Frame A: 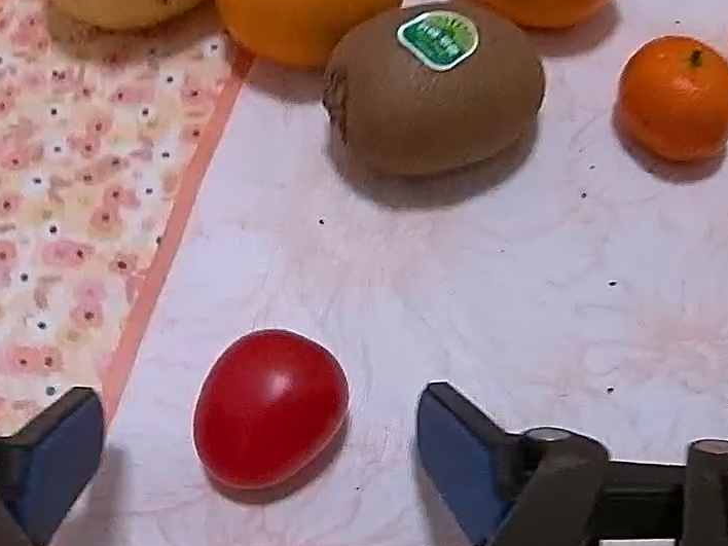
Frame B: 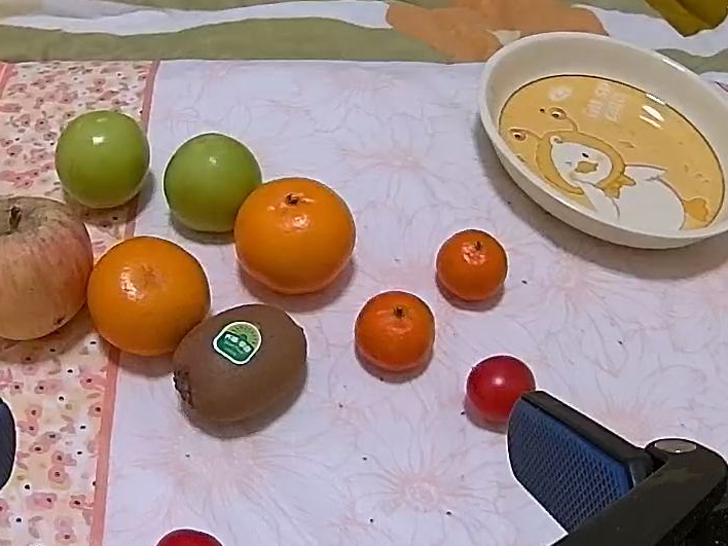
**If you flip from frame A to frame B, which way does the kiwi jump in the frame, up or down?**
down

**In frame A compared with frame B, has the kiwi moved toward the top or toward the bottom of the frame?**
toward the top

